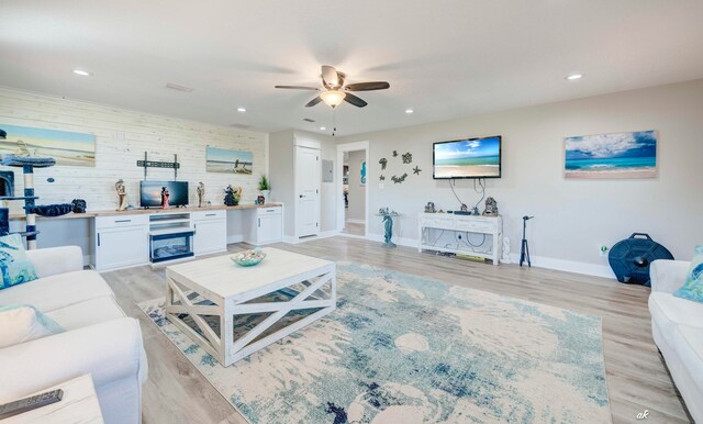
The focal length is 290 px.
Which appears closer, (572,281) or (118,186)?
(572,281)

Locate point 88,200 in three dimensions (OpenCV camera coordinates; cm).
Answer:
(-398, -17, 446)

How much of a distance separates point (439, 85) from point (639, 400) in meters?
3.30

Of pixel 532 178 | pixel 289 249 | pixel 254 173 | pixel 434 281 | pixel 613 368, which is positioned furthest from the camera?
pixel 254 173

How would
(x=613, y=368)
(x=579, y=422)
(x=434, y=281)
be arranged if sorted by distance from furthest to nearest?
1. (x=434, y=281)
2. (x=613, y=368)
3. (x=579, y=422)

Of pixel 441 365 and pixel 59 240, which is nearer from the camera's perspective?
pixel 441 365

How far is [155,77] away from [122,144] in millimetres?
1987

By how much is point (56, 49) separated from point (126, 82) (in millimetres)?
809

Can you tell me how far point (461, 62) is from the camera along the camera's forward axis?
296 cm

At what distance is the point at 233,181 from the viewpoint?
619 cm

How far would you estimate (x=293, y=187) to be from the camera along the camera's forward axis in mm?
6219

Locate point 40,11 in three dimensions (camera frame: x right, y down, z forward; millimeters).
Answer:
(-2298, -1479, 2172)

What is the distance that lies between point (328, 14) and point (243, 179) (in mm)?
4752

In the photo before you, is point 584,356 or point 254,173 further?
point 254,173

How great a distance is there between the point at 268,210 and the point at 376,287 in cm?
352

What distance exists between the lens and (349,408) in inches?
63.9

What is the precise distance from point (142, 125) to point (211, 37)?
10.7ft

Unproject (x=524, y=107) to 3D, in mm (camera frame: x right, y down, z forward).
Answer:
(2666, -1616, 4535)

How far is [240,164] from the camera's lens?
20.5 feet

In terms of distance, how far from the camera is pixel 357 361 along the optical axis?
2.03m

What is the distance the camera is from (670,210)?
3629 mm

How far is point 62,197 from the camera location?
4.23m

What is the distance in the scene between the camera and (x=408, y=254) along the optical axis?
531 centimetres
